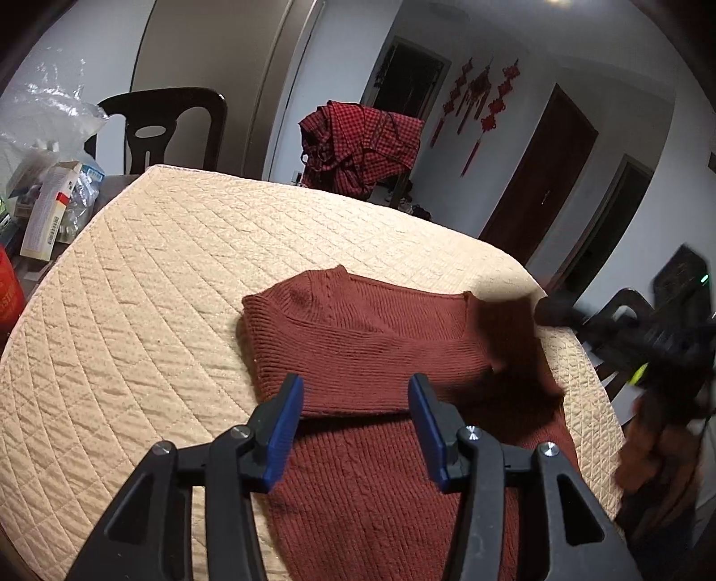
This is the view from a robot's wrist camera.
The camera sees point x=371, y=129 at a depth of 89 cm.
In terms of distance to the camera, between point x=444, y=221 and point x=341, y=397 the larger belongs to point x=444, y=221.
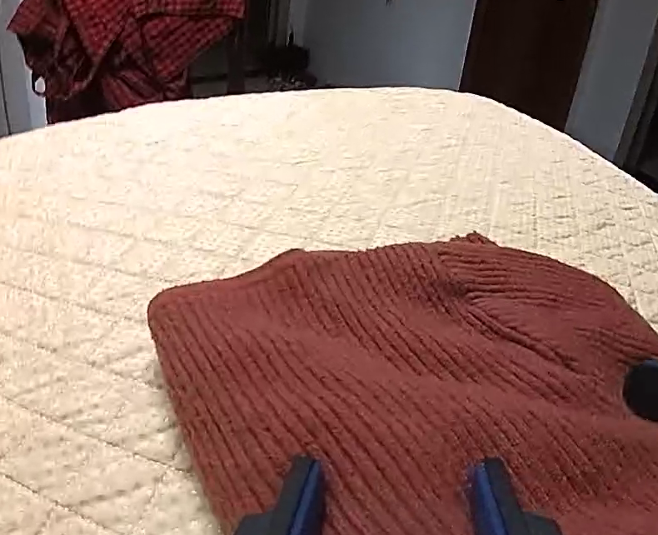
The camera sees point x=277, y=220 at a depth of 30 cm.
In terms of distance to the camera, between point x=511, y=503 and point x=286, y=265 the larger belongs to point x=286, y=265.
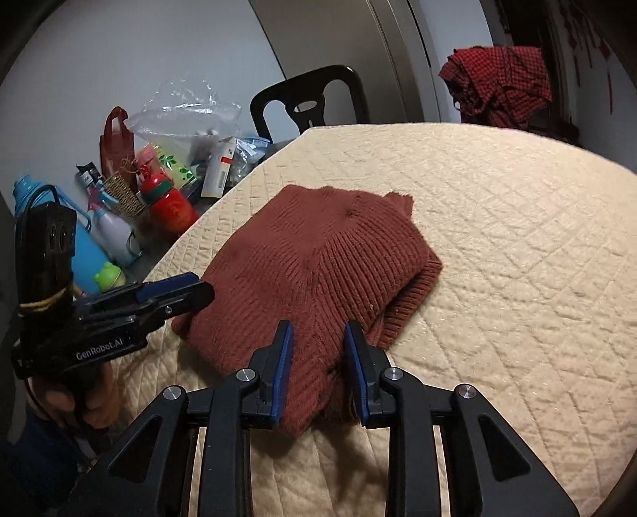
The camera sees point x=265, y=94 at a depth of 67 cm.
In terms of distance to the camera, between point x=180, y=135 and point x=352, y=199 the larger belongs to point x=180, y=135.
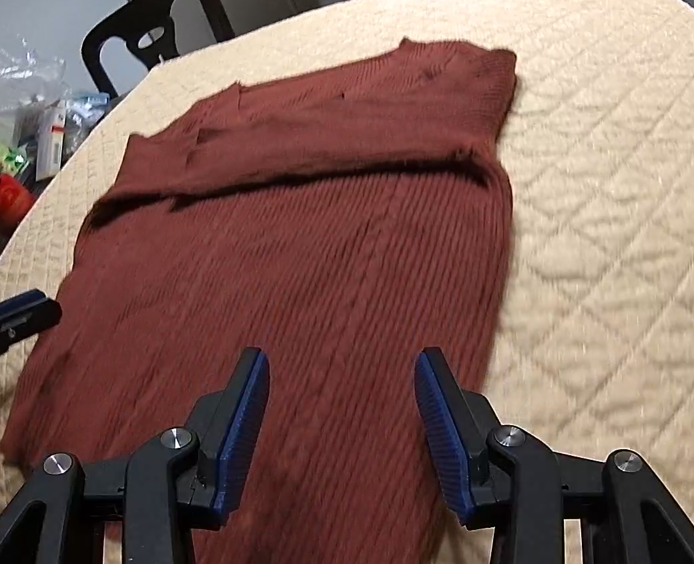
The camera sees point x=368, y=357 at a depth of 16 cm.
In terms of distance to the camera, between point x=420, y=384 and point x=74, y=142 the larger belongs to point x=74, y=142.
